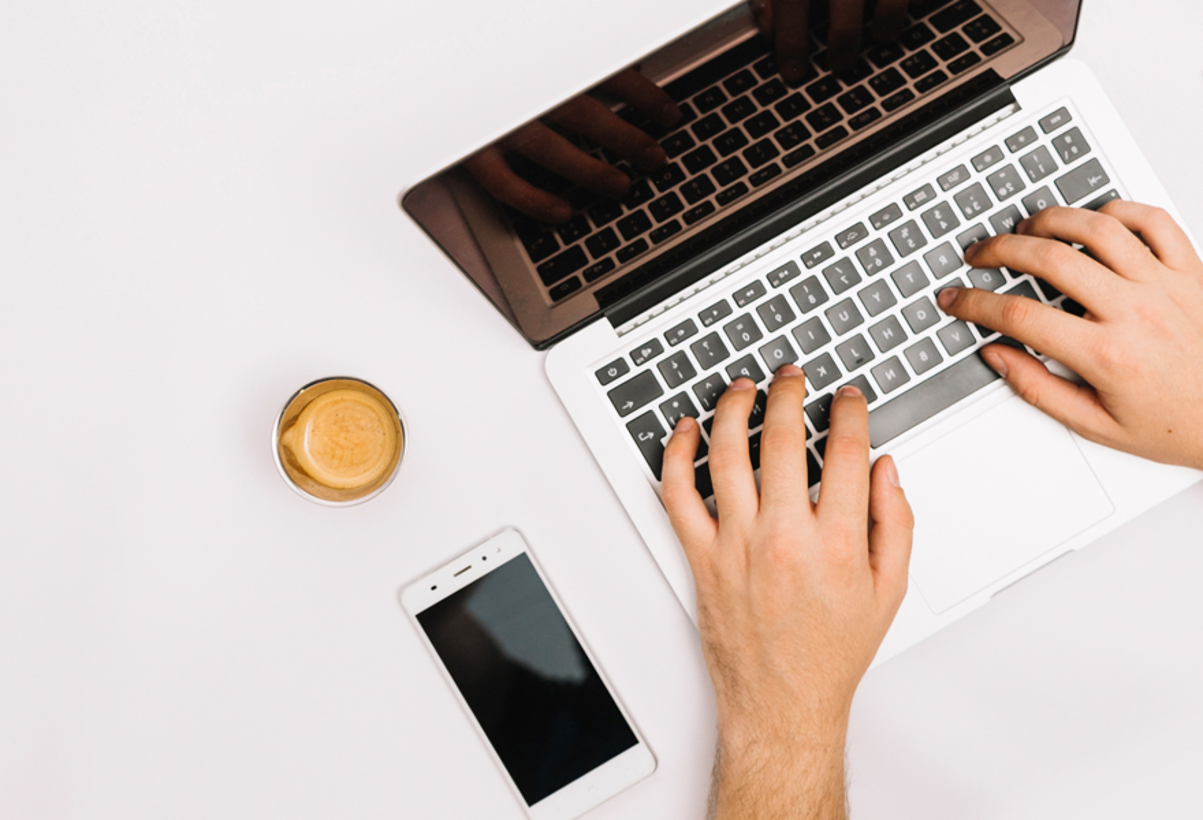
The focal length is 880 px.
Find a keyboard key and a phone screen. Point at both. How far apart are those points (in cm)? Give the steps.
Keyboard key: at (928, 399), depth ~ 43.6 cm
Phone screen: at (526, 679), depth ~ 46.0 cm
Difference across the image ~ 24.8 cm
Depth difference = 46.0 - 43.6 = 2.4 cm
Total distance = sqrt(difference across the image**2 + depth difference**2) = sqrt(24.8**2 + 2.4**2) = 24.9 cm
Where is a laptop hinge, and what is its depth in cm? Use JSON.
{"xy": [803, 198], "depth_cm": 43.4}
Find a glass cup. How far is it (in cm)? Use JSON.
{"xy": [338, 442], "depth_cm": 45.7}
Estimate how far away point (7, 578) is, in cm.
48.5
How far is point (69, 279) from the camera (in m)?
0.485
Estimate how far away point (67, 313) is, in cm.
48.5
